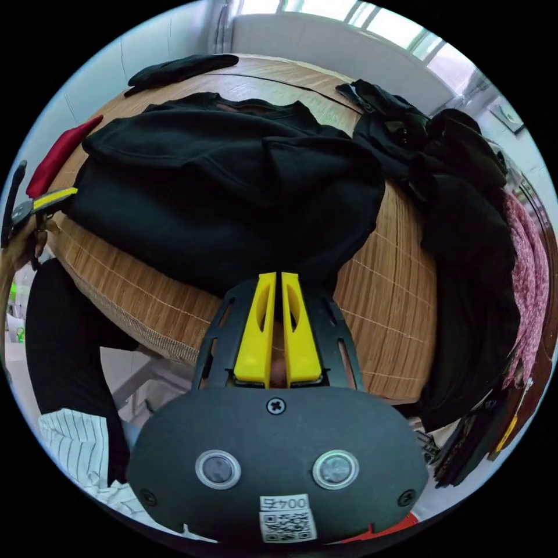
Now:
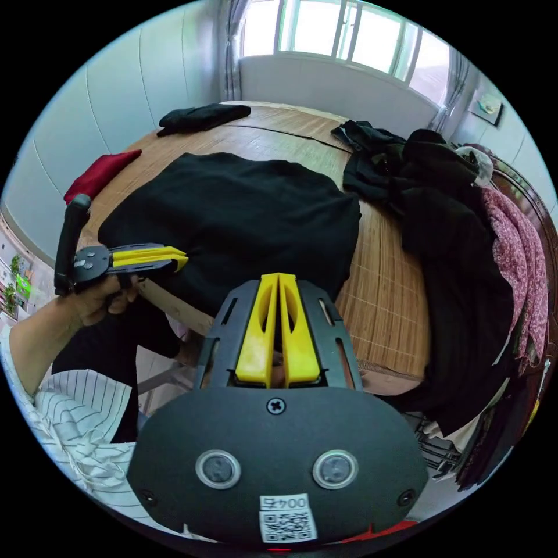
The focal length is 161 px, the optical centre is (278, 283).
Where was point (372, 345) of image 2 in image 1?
[375, 375]
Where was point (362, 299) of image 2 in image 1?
[372, 319]
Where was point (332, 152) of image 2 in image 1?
[338, 109]
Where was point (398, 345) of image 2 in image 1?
[401, 370]
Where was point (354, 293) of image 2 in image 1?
[363, 312]
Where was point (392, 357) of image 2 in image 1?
[392, 384]
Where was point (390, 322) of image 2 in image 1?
[398, 344]
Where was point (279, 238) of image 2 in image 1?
[261, 229]
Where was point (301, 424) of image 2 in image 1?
on the gripper
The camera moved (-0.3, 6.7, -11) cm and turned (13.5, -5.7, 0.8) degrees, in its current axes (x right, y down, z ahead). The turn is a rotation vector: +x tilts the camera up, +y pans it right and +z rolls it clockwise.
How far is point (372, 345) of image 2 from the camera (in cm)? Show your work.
In image 1: (375, 375)
Lens distortion: too large to triangulate
Depth: about 25.5 cm
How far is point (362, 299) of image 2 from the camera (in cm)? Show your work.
In image 1: (372, 319)
Lens distortion: too large to triangulate
Depth: about 29.2 cm
